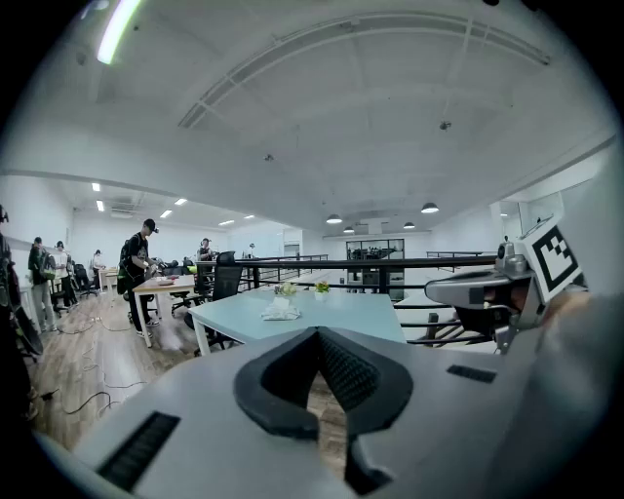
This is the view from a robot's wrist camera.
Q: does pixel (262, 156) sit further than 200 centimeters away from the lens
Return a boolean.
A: True
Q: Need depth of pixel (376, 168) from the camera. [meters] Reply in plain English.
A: The distance from the camera to pixel (376, 168) is 3.632 meters.
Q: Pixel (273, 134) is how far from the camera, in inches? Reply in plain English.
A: From the lens, pixel (273, 134) is about 99.5 inches away.
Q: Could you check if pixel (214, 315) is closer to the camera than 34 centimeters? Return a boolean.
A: False
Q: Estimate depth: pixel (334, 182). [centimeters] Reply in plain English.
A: The distance from the camera to pixel (334, 182) is 445.8 centimeters.
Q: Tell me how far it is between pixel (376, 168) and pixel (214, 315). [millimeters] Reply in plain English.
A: The vector from pixel (376, 168) to pixel (214, 315) has a length of 4642 millimeters.
